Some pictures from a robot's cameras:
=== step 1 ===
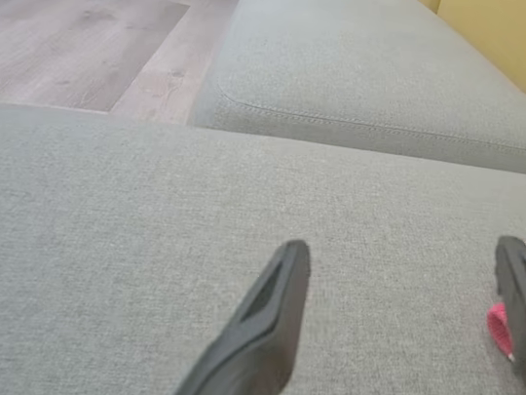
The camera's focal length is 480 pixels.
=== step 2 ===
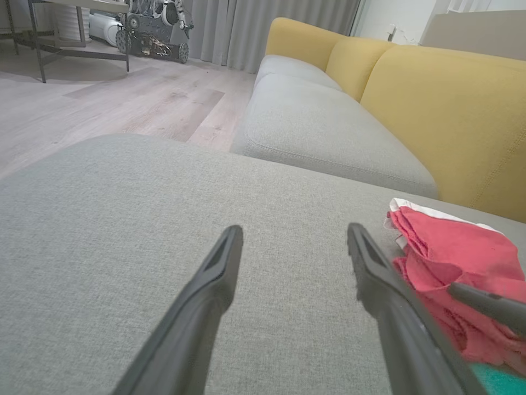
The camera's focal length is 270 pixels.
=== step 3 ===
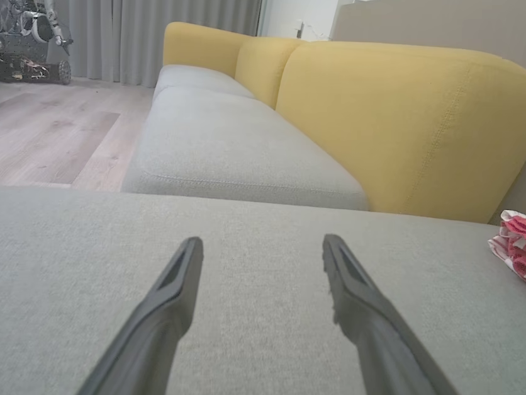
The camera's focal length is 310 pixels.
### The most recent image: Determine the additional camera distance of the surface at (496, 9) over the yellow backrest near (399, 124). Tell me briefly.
My estimate is 13.2 cm.

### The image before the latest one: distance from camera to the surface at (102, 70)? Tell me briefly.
Approximately 209.3 cm.

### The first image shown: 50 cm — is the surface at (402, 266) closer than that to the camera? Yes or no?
Yes

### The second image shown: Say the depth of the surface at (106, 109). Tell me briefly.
I'd say 149.1 cm.

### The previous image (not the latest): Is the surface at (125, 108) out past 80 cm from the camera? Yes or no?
Yes

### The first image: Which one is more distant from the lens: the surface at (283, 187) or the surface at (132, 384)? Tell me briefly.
Looks like the surface at (283, 187).

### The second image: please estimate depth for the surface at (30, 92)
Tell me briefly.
I'd say 147.6 cm.

